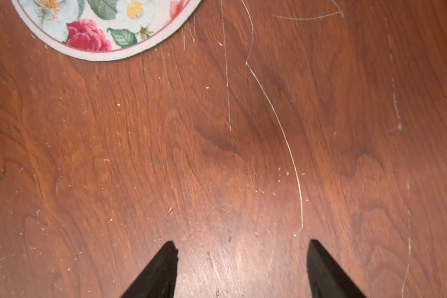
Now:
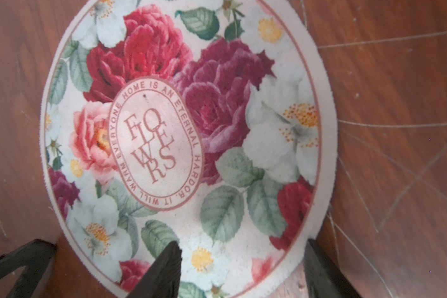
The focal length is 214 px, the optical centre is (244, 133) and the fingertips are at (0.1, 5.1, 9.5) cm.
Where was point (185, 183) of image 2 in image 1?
out of view
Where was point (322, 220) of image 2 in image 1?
out of view
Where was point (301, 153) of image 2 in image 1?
out of view
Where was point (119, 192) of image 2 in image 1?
out of view
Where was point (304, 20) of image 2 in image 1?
out of view
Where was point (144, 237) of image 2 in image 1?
[89, 0]
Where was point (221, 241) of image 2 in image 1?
out of view
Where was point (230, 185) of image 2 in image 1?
out of view
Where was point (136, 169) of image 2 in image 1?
out of view
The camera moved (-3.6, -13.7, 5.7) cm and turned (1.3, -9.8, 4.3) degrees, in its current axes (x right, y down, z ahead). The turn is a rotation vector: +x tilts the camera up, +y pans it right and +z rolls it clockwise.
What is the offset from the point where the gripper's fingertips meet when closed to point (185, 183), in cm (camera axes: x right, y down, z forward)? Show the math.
In image 1: out of view, so can't triangulate
Depth by eye ≈ 11.3 cm
Right of the camera = (x − centre x) × depth / focal length = (185 − 244) × 11.3 / 214 = -3.1 cm
Down from the camera = (y − centre y) × depth / focal length = (183 − 133) × 11.3 / 214 = 2.6 cm
Offset = (right, down, depth) − fingertips = (-3.1, 2.6, 11.3) − (0.1, 5.1, 9.5) = (-3.2, -2.5, 1.8) cm
Would closing now pinch that exact spot? no
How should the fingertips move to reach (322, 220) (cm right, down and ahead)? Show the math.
In image 1: out of view, so can't triangulate
Depth by eye ≈ 9.4 cm
Right of the camera ≈ 3.4 cm
Down from the camera ≈ 3.6 cm
Offset = (right, down, depth) − fingertips = (3.4, 3.6, 9.4) − (0.1, 5.1, 9.5) = (3.3, -1.5, -0.1) cm
Would closing now pinch that exact spot? maybe
